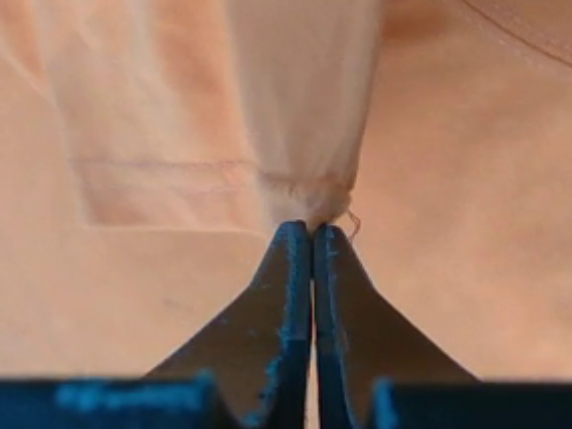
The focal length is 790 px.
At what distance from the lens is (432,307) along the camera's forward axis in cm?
22.2

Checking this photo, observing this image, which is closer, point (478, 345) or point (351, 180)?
point (351, 180)

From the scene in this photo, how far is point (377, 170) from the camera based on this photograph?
0.678 ft

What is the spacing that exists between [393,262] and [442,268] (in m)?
0.014

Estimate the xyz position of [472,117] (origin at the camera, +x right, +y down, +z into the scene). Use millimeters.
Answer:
(44, -23, 185)

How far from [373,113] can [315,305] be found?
0.320 feet

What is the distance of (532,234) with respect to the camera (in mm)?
194

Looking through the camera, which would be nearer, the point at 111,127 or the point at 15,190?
the point at 111,127

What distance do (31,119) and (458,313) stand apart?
0.523 feet

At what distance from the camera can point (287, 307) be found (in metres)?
0.105

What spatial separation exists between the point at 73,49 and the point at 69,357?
0.155 metres

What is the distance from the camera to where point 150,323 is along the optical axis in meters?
0.297

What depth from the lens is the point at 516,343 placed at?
0.212 meters

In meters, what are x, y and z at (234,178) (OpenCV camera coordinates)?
(-0.014, -0.010, 0.215)

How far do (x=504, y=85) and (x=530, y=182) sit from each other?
0.084ft

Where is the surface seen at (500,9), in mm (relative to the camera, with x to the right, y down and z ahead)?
(47, -45, 168)

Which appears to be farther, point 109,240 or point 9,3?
point 109,240

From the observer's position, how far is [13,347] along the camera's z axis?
359 mm

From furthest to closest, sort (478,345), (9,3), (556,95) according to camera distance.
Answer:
1. (9,3)
2. (478,345)
3. (556,95)

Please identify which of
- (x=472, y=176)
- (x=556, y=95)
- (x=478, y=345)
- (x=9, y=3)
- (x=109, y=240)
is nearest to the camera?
(x=556, y=95)

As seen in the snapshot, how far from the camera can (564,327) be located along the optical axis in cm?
20.1

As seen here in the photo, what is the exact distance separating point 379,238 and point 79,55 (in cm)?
10.2

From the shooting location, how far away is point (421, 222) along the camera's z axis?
209 millimetres
